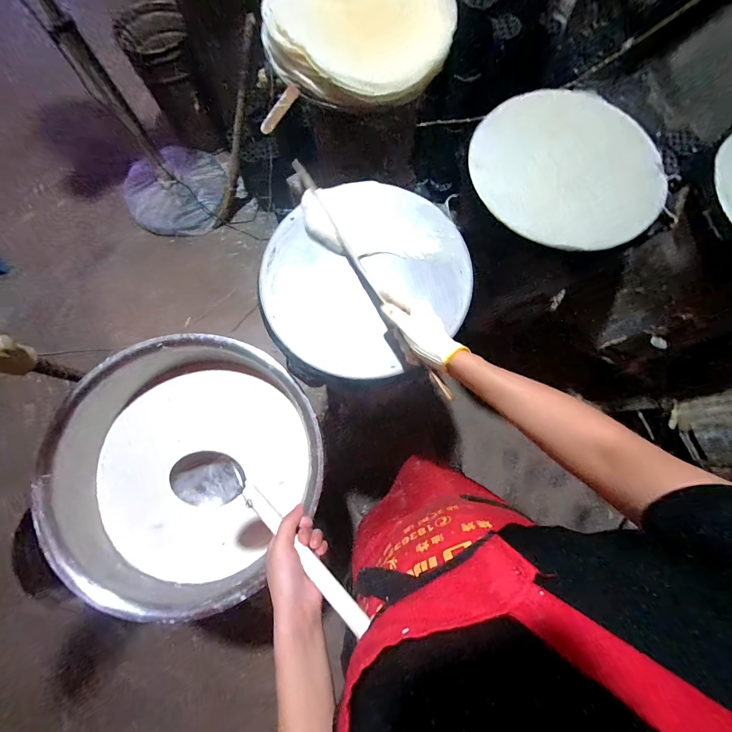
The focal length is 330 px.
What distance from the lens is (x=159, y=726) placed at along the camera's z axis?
959 mm

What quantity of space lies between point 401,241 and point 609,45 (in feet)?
5.644

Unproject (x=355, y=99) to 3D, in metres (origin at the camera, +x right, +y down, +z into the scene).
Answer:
(-0.022, -0.548, 0.683)

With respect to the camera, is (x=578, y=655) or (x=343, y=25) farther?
(x=343, y=25)

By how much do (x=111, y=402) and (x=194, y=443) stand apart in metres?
0.186

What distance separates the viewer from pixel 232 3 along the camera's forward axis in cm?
100.1

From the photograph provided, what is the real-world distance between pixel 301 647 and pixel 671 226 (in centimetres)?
101.6

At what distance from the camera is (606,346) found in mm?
1040

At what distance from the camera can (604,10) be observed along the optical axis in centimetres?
140.4

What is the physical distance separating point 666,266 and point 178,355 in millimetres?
1114

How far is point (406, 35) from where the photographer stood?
0.697 m

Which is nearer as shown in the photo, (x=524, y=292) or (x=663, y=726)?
(x=663, y=726)

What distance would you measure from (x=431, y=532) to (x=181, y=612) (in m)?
0.501

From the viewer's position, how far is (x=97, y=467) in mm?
690

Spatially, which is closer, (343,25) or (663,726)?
(663,726)

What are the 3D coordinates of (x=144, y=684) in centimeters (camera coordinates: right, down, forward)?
(-64.4, 92.8, 96.8)

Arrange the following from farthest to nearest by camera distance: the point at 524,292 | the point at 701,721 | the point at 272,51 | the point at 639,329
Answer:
the point at 524,292
the point at 639,329
the point at 272,51
the point at 701,721

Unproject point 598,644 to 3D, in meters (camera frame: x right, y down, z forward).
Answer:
(0.122, 0.146, 0.175)

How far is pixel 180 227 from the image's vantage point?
1.467 meters

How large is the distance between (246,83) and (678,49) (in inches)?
64.61

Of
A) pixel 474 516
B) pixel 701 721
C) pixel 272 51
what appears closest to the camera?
pixel 701 721

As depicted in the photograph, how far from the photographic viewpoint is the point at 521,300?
117.9 cm

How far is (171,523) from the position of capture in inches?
26.98
